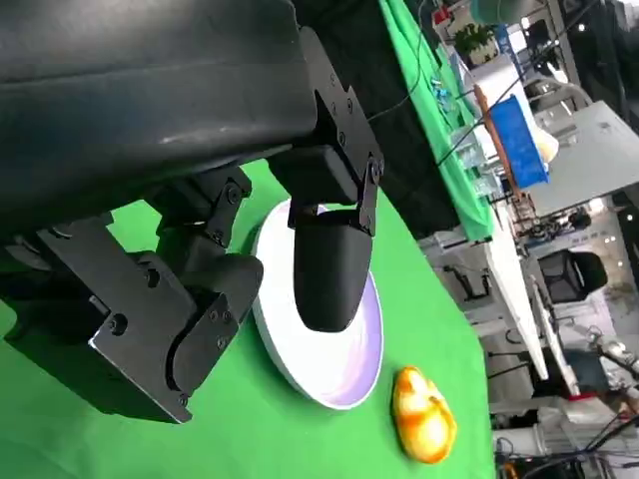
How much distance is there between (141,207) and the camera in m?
0.255

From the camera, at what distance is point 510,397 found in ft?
9.544

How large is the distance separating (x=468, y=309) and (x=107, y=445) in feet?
4.191

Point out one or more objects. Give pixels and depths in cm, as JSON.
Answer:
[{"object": "plate", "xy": [349, 370], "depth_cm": 38.1}]

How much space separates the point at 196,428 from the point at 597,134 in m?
1.640

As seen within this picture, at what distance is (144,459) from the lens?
201 mm

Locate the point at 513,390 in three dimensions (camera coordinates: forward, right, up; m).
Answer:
(2.924, 1.415, -1.128)

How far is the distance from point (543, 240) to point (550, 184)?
2.781 meters

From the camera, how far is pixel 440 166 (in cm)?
93.8

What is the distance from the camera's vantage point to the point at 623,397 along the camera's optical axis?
2250 millimetres

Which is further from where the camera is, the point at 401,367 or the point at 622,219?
the point at 622,219

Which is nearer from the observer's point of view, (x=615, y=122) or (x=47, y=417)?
(x=47, y=417)

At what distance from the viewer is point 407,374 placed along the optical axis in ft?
1.481

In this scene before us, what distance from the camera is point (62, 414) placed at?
17.9 centimetres

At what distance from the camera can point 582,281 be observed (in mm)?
3125

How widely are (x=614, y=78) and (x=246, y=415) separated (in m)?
4.956

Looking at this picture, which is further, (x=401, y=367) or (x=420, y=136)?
(x=420, y=136)

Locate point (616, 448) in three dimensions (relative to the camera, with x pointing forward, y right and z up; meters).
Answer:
(1.964, 1.472, -1.054)
